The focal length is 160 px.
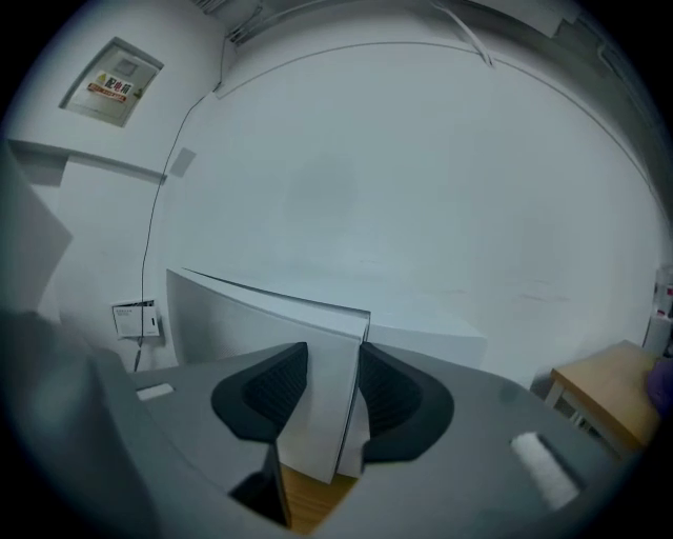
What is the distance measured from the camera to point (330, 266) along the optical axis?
1.445 ft

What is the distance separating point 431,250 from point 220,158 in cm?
97.2

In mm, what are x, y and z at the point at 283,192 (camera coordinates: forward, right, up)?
(482, -170, 246)

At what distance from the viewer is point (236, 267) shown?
54.6cm

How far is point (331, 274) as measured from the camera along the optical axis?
0.44 metres

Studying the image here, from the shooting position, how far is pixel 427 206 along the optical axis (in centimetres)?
36.3

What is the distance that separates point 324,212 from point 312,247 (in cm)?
10.9

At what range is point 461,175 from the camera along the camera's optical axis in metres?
0.33

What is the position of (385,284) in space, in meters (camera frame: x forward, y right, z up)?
(0.400, 0.130, -0.046)

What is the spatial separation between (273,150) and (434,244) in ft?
2.06

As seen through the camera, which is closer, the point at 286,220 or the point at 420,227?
the point at 420,227

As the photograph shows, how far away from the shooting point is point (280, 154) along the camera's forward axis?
1.596 feet

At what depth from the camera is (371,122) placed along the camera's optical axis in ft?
1.29

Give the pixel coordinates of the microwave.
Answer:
(263, 326)

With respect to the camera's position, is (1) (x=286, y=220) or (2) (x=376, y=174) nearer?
(2) (x=376, y=174)

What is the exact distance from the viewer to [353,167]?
0.41 m

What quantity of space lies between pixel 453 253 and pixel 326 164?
1.438 ft

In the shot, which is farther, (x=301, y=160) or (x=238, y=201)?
(x=238, y=201)
